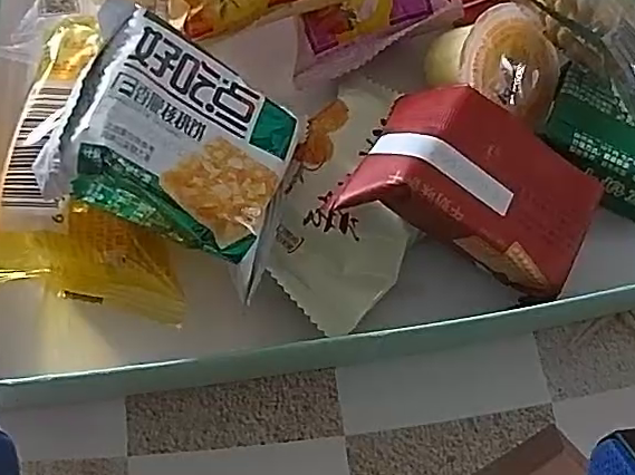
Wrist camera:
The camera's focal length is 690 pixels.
Does the red box @ (454, 161) have a width smaller than 2cm?
A: Yes
B: No
B: No
Does the red box @ (454, 161) need to be pushed right or left to be horizontally centred in the photo?
A: right
B: left
B: left
